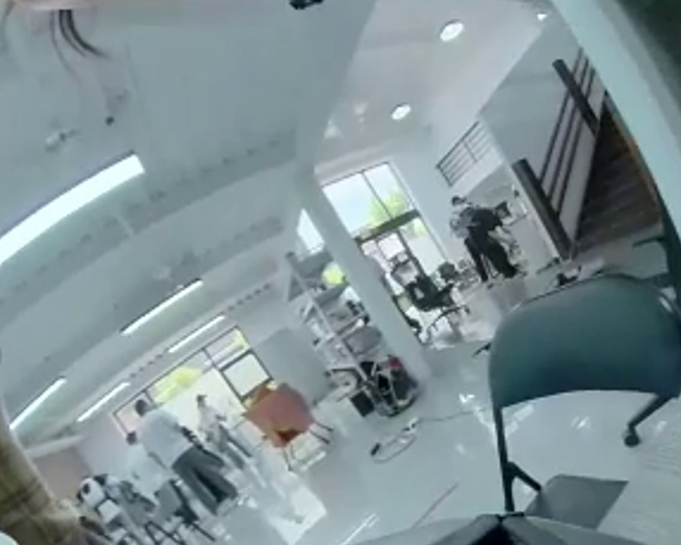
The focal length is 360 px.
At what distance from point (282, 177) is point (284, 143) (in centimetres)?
36.0

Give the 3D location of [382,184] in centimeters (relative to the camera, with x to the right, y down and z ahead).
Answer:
(48.6, -112.7, 471.4)

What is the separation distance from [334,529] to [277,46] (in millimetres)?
3232

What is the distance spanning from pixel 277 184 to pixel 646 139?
13.131 feet

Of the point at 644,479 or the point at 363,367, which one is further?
the point at 363,367

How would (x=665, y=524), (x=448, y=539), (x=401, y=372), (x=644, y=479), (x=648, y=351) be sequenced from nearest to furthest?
(x=448, y=539), (x=665, y=524), (x=644, y=479), (x=648, y=351), (x=401, y=372)

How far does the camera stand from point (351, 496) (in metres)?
2.35

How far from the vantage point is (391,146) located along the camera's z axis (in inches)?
184.06

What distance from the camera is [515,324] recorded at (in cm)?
60.8

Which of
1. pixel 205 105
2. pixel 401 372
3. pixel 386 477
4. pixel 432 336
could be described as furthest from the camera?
pixel 432 336

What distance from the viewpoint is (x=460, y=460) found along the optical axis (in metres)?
1.81

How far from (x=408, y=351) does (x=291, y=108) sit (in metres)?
2.49

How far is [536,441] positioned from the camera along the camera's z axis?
4.538ft

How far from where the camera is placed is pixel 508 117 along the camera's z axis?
3.98 metres

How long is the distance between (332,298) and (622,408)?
3159 mm

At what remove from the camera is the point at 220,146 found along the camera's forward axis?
3308 mm

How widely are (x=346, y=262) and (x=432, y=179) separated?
1714mm

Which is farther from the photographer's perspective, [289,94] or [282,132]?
[282,132]

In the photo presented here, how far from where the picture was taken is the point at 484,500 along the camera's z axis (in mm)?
1362

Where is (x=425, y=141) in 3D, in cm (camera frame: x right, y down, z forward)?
(99.7, -173.3, 464.3)

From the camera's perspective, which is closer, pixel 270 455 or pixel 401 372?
pixel 401 372

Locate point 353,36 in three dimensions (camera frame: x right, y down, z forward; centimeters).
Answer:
(-2.4, -165.1, 248.7)

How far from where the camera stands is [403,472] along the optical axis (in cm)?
215.1
